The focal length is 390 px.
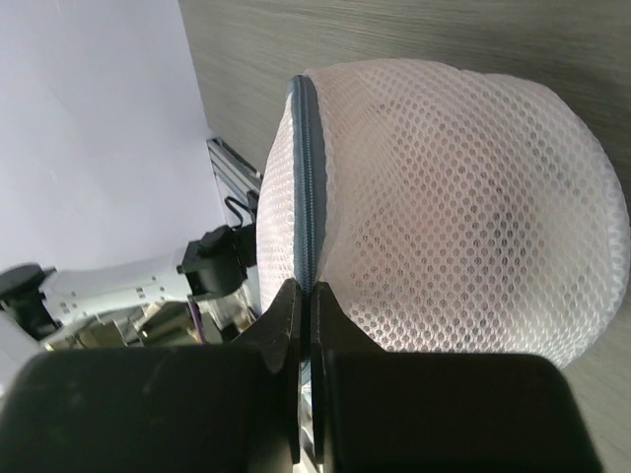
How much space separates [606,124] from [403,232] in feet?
0.37

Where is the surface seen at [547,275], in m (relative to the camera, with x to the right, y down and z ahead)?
(0.087, 0.015, 0.145)

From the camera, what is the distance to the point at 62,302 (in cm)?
51.3

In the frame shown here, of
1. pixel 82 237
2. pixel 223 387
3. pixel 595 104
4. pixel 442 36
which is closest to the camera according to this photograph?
pixel 223 387

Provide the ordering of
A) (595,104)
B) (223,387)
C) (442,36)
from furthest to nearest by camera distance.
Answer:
(442,36) > (595,104) > (223,387)

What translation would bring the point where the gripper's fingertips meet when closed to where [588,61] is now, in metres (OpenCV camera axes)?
(0.121, -0.094, 0.017)

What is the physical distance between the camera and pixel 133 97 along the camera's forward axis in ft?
2.18

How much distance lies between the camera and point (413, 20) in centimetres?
23.6

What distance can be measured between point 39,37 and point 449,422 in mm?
743

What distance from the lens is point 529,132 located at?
145mm

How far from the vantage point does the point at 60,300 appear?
512mm

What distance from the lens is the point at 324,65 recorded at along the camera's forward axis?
33.7 cm

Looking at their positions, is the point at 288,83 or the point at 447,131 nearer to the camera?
the point at 447,131

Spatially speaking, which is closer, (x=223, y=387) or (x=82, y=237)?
(x=223, y=387)

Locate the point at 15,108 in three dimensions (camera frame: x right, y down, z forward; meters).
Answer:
(-0.465, -0.196, 0.589)

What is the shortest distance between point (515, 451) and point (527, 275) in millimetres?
130

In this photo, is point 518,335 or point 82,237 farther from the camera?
point 82,237

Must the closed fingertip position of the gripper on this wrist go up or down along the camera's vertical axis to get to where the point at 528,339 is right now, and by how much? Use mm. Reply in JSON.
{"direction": "down", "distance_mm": 22}

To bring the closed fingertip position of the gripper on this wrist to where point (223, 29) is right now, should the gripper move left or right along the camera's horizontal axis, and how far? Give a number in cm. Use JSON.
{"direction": "left", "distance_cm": 11.9}

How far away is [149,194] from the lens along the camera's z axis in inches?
30.29

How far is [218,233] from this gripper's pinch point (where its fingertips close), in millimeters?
417

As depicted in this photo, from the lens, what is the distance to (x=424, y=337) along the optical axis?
14.1 cm

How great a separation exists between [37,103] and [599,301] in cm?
74.9

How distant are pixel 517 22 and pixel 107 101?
0.66 metres

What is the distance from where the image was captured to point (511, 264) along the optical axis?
14.2 centimetres

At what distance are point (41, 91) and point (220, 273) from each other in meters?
0.41

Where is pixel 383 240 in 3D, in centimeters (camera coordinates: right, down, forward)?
(2.4, 0.2, 13.9)
